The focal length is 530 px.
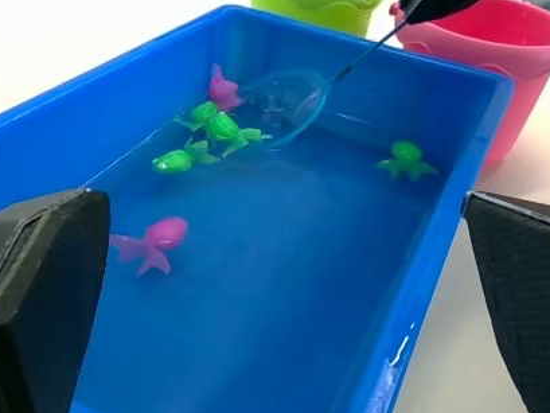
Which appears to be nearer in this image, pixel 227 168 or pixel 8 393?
pixel 8 393

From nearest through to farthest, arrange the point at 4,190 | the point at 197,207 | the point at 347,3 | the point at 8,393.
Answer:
the point at 8,393 → the point at 4,190 → the point at 197,207 → the point at 347,3

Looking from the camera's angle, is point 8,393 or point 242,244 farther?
point 242,244

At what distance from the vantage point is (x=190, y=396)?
194 millimetres

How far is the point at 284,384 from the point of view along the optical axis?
20.2 cm

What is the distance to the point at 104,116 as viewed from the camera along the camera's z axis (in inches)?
10.47

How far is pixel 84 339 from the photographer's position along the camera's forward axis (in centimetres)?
8.0

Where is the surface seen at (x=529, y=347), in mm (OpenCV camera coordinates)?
(38, 21, 78)

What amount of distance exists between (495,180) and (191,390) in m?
0.252

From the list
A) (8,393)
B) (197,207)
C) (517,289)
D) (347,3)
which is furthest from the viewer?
(347,3)

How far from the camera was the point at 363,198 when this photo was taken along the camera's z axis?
30.2 cm

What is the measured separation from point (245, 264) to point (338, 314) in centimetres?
5.0

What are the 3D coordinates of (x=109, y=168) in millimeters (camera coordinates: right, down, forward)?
(-90, -21, 285)

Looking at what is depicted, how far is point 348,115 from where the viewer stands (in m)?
0.339

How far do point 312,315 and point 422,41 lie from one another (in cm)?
18.0

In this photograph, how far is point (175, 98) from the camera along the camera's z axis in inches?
12.57

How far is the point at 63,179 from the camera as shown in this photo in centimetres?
25.6

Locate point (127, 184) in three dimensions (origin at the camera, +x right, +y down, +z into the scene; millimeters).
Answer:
(-81, -12, 285)

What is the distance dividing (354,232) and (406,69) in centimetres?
10.1

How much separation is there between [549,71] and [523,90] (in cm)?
1.6

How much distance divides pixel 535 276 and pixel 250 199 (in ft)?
0.732

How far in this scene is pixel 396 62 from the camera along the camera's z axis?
30.7 centimetres
